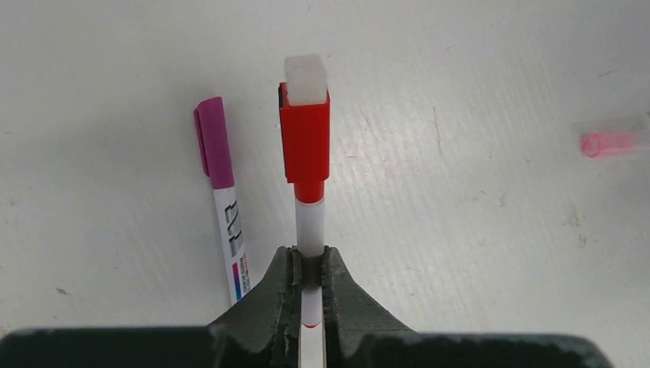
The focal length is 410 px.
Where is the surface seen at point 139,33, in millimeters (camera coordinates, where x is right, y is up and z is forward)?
(-85, 69, 185)

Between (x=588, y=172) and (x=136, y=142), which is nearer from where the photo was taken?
(x=136, y=142)

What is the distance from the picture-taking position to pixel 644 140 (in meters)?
0.217

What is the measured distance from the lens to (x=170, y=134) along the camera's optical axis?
190 millimetres

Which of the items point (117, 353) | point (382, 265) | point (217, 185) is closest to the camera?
point (117, 353)

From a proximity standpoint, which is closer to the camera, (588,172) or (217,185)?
(217,185)

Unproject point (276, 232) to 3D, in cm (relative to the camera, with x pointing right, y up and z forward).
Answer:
(-2.4, -2.4, 19.9)

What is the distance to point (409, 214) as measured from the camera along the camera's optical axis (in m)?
0.206

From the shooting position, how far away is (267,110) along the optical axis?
0.194 meters

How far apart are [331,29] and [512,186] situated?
4.79 inches

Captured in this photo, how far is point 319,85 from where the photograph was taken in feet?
0.307

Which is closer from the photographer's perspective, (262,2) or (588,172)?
(262,2)

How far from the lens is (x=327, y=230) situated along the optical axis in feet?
0.663

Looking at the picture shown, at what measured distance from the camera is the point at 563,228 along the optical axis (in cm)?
21.6

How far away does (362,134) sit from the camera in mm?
200

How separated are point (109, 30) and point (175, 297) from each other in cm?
12.9

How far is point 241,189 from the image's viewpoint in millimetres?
196

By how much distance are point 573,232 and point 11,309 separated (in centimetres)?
28.9

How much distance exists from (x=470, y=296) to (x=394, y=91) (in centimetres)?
11.5

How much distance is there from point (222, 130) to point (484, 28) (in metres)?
0.137

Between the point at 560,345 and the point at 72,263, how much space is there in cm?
21.3

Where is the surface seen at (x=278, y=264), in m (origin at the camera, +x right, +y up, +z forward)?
(-0.014, -0.023, 0.116)

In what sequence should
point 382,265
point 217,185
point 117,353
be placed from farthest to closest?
1. point 382,265
2. point 217,185
3. point 117,353
